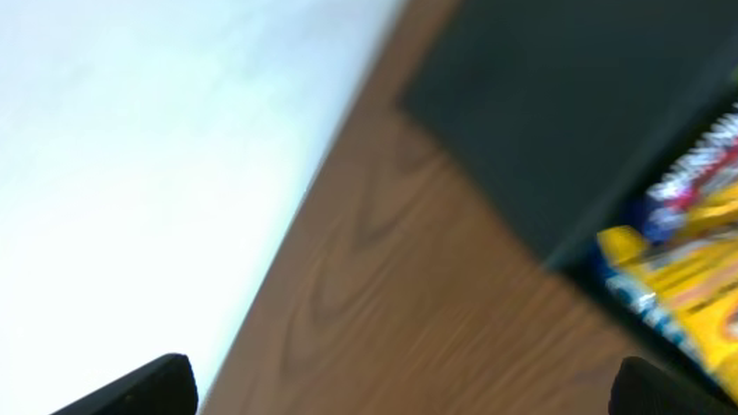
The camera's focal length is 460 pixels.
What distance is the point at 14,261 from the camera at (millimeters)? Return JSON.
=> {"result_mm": 470}
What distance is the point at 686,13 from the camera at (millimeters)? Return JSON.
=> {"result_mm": 244}
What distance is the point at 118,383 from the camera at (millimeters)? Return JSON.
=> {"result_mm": 82}
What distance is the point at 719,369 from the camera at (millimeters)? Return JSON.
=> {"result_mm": 232}
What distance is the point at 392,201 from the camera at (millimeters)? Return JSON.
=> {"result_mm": 456}
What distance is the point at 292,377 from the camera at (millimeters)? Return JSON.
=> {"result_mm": 534}
